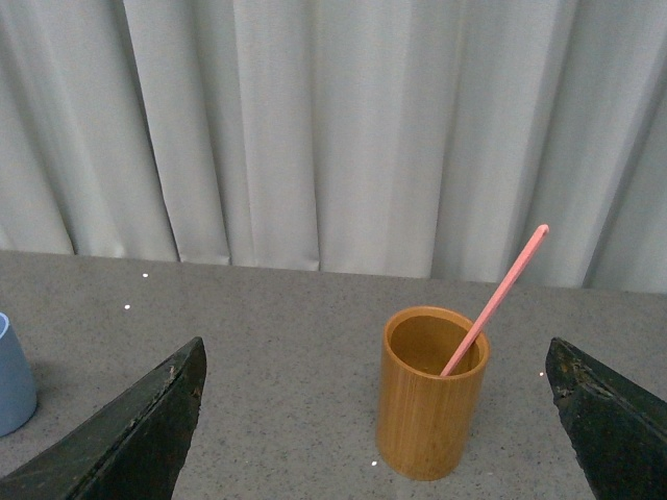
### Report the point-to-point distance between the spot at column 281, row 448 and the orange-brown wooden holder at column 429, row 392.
0.165 meters

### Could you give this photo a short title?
Pink stick in a brown cup

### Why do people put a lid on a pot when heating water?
A lid keeps the heat in, so the water boils faster.

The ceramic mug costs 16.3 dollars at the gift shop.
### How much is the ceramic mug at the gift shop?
The ceramic mug costs 16.3 dollars.

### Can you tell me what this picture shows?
A pink stick leans in an orange-brown cup on a grey surface, with a blue cup at the left edge, a pale curtain behind and dark gripper fingers in front.

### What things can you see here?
Brown cup, pink stick, blue cup, grey curtain, dark gripper fingers

